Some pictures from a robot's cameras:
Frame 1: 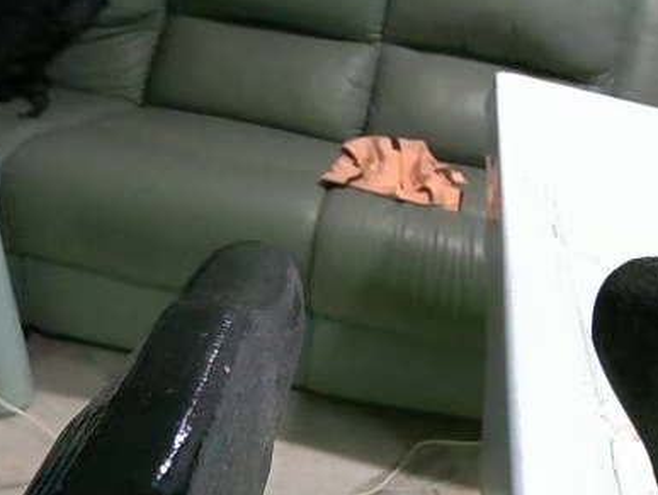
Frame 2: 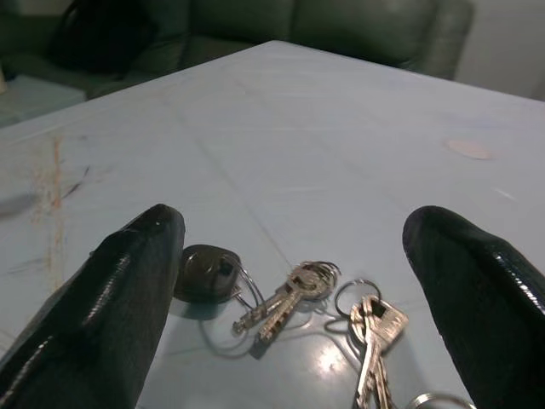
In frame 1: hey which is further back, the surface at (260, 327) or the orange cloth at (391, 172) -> The orange cloth at (391, 172).
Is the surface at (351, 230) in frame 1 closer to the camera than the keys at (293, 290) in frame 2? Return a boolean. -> False
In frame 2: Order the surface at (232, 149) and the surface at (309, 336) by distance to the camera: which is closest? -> The surface at (309, 336).
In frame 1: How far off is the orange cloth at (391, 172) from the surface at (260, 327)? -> ~112.3 centimetres.
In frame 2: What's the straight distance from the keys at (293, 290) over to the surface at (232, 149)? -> ~16.7 centimetres.
